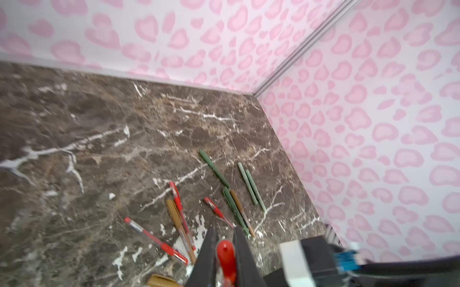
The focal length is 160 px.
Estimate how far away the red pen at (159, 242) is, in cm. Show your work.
Real size ~ 14.9 cm
Opposite edges: (125, 217), (187, 263)
Apparent size = sqrt((187 - 125)**2 + (263 - 217)**2) = 77 px
Distance = focal length * real size / apparent size = 160 * 14.9 / 77 = 31.0 cm
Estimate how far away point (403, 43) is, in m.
0.549
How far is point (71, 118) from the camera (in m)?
0.325
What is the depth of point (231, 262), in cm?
7.3
